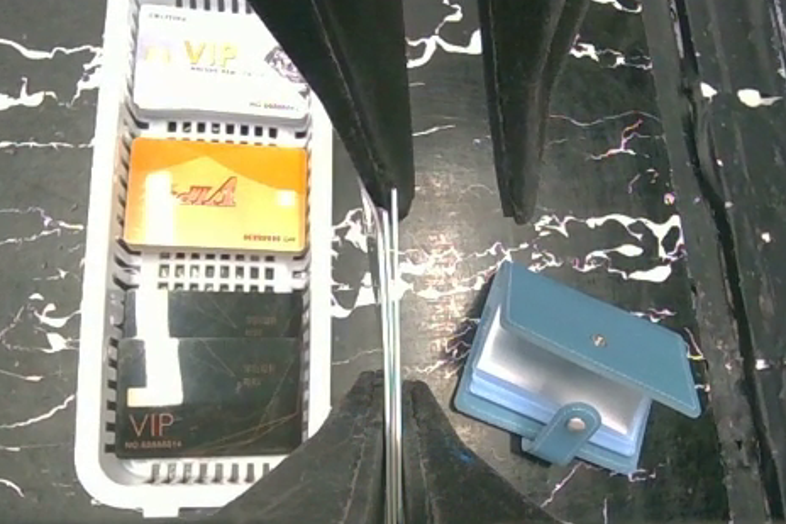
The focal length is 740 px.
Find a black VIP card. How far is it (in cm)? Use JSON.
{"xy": [209, 392], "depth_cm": 34.7}
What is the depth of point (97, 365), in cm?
31.6
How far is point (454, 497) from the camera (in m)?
0.086
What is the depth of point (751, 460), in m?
0.416
